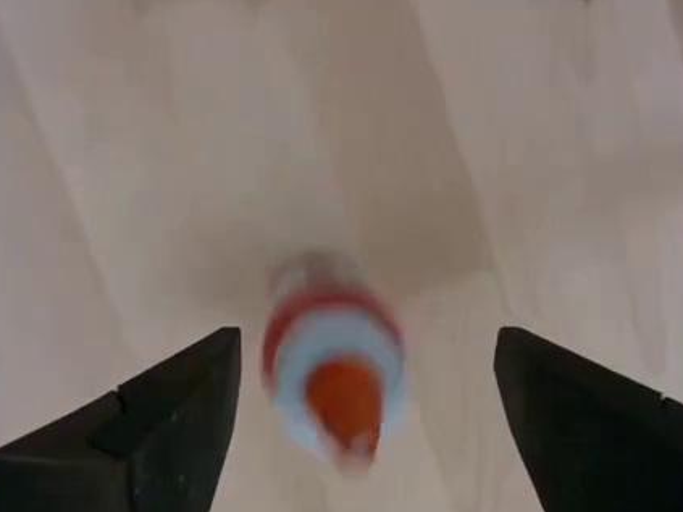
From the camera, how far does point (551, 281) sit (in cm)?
20.8

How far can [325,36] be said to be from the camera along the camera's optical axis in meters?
0.19

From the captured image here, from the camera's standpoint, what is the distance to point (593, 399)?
73mm

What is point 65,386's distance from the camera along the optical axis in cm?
19.2

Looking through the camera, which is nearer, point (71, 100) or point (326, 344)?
point (326, 344)

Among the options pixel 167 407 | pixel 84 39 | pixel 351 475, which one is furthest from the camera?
pixel 351 475

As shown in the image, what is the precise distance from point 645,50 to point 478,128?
7.1 cm

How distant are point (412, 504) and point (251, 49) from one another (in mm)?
187

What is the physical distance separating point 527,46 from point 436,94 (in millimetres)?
39

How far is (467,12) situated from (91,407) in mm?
186

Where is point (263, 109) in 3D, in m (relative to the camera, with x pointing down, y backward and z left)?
(-0.054, -0.189, 0.029)

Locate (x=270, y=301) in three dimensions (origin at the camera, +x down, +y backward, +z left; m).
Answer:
(0.017, -0.197, 0.027)

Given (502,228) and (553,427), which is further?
(502,228)

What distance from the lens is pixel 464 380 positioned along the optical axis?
8.20 inches

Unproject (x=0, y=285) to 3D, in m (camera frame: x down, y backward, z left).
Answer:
(0.011, -0.186, 0.126)

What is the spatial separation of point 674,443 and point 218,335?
0.07 m

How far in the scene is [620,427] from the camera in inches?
2.68

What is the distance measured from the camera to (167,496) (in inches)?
2.67

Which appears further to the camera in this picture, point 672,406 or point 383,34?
point 383,34

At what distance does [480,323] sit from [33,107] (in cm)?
18.4

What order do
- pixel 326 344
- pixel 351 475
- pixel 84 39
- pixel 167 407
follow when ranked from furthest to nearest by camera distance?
pixel 351 475 > pixel 84 39 > pixel 326 344 > pixel 167 407

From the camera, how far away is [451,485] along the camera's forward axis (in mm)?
212

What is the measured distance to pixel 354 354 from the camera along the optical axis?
0.10m
